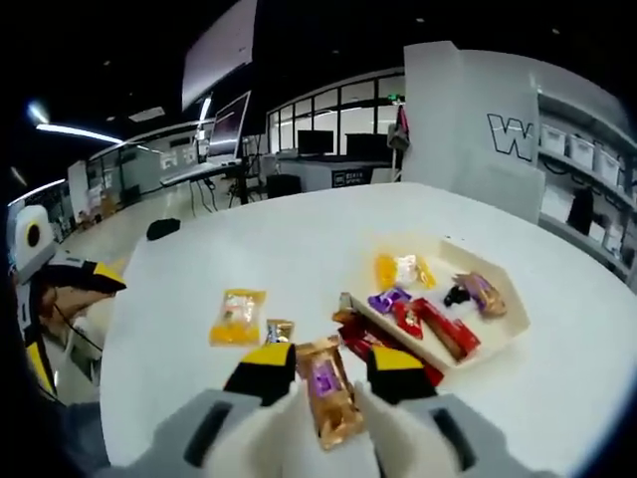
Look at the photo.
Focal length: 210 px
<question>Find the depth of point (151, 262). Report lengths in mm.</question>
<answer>~282 millimeters.</answer>
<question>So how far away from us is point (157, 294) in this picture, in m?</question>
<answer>~0.212 meters.</answer>
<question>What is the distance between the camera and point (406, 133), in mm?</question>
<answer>~2085 millimeters.</answer>
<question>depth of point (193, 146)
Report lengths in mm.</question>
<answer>~4744 millimeters.</answer>
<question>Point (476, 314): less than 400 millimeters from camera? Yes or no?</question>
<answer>Yes.</answer>
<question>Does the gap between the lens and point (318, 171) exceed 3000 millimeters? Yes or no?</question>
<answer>No.</answer>
